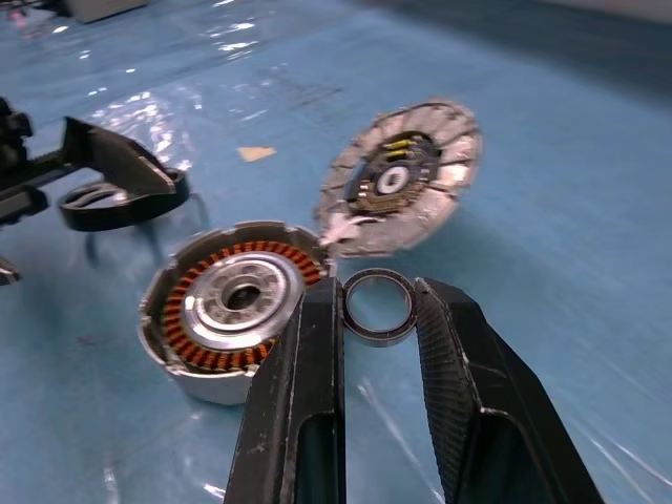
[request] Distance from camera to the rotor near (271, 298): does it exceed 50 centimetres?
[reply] No
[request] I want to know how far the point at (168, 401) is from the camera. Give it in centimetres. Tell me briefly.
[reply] The camera is 20.7 centimetres from the point at (168, 401).
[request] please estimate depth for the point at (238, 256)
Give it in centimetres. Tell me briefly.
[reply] I'd estimate 21.5 centimetres.
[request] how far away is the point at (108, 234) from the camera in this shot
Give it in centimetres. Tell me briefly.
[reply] Roughly 30.1 centimetres.
